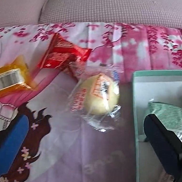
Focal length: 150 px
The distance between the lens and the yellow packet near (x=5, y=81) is 20.1 cm.
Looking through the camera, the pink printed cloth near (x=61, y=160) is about 18.7 cm away.
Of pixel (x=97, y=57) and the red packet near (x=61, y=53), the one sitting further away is pixel (x=97, y=57).
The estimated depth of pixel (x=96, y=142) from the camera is 19.7 cm.
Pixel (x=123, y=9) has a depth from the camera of 33.0 cm.
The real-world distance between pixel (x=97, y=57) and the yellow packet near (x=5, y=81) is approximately 16.5 cm.
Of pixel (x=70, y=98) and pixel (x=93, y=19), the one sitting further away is pixel (x=93, y=19).
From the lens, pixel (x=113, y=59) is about 25.7 cm away.
